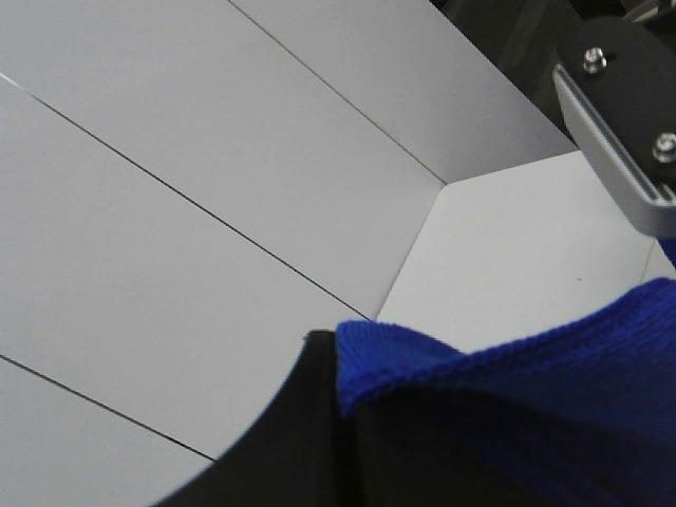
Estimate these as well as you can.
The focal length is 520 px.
Comparing the surface at [307, 379] with the surface at [469, 125], the object at greater depth is the surface at [469, 125].
The camera's distance to the surface at [29, 261] comes out to 859mm.
Measured from the camera, the surface at [454, 181] is 1300mm away.
The depth of the surface at [164, 333] exceeds that of the surface at [342, 371] by 874mm.
The picture puts the surface at [162, 181] at a depth of 971mm.
